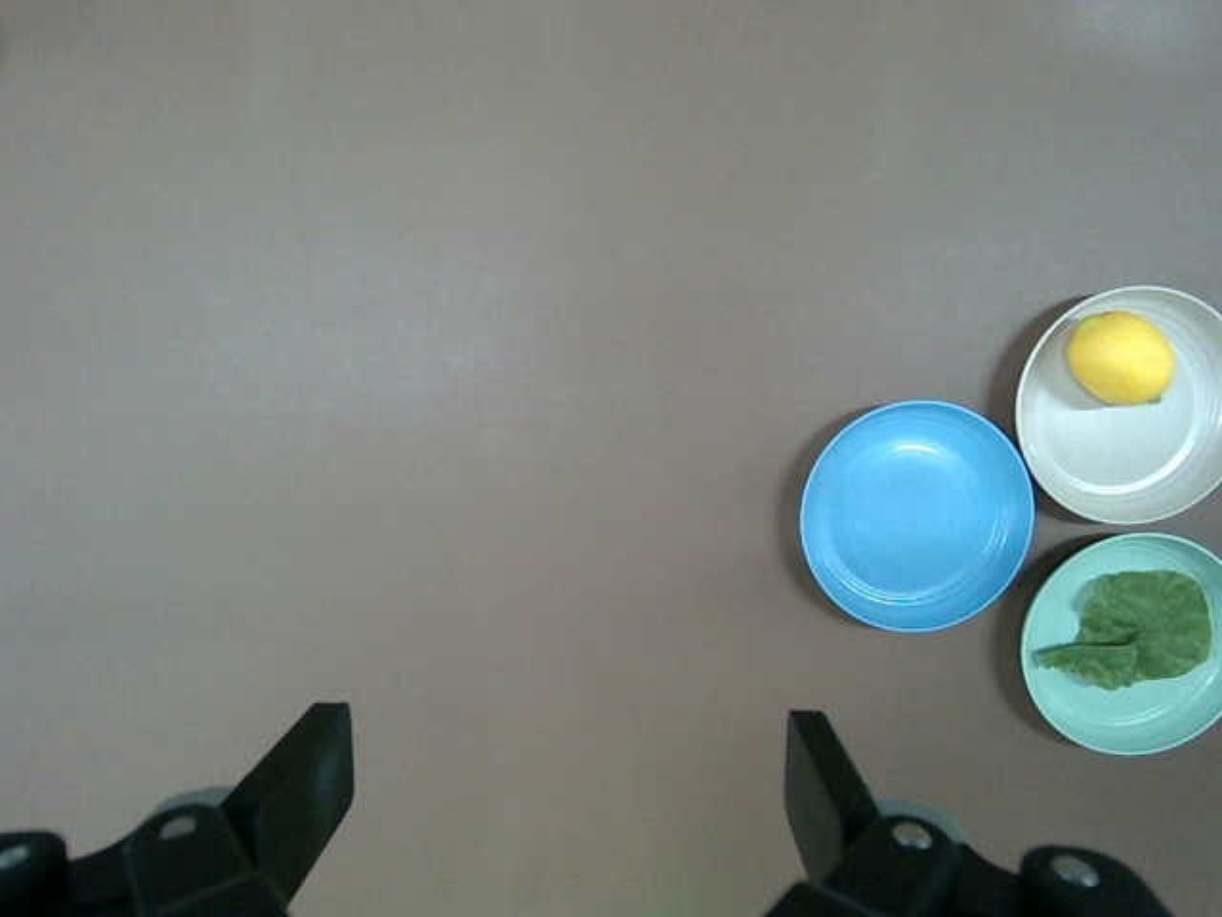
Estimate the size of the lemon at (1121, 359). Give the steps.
Real size: about 7.2 cm
Opposite edges: (1121, 312), (1121, 404)
Size in pixels = 404 - 312 = 92 px
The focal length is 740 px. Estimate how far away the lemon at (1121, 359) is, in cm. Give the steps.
Distance = focal length * real size / size in pixels = 740 * 7.2 / 92 = 57.9 cm
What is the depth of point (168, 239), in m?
0.630
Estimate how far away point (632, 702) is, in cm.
66.8
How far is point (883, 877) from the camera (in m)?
0.096
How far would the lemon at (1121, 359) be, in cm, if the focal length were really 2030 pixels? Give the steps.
Distance = focal length * real size / size in pixels = 2030 * 7.2 / 92 = 158.9 cm
